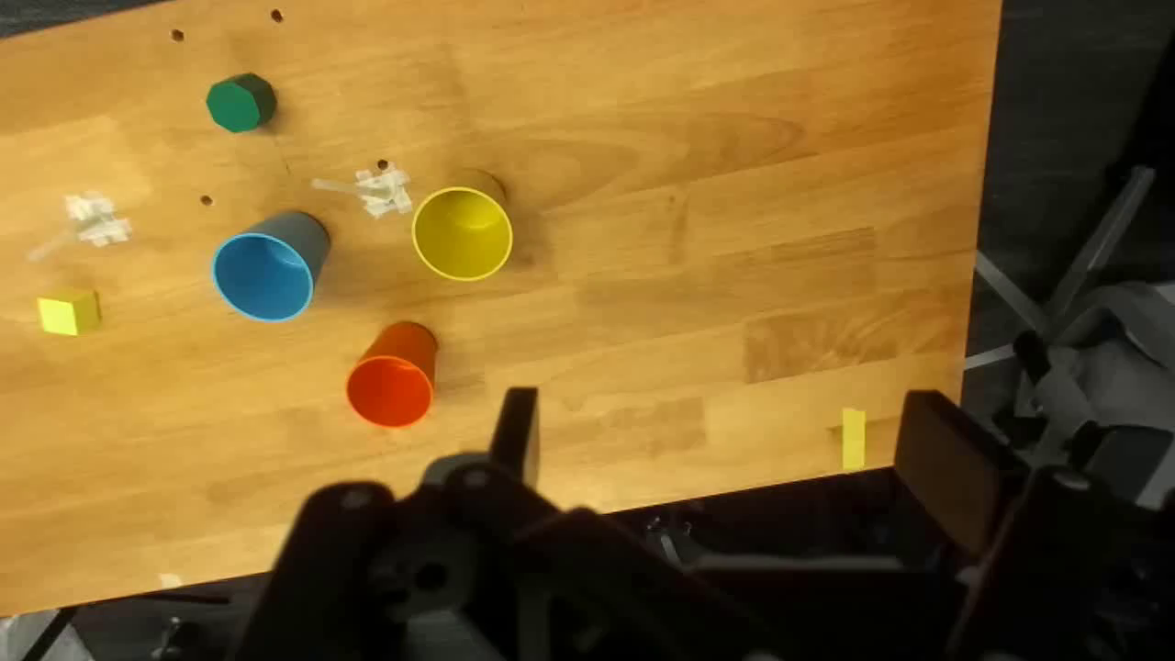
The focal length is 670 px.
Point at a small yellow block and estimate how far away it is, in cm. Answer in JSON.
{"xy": [62, 315], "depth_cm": 60.7}
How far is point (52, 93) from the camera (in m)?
0.541
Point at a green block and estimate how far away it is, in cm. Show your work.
Location: (238, 106)
Edge pixels: (210, 115), (274, 93)
Span in pixels = √((274 - 210)² + (115 - 93)²) = 68 px
Actual span ≈ 5.0 cm
Depth = focal length × actual span / span in pixels = 670 × 5.0 / 68 = 49.3 cm
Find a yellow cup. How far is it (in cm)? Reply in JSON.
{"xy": [463, 234], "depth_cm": 59.3}
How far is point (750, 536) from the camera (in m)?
1.679
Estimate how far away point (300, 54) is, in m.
0.532
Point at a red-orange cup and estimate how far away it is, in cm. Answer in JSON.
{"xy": [390, 390], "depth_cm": 63.1}
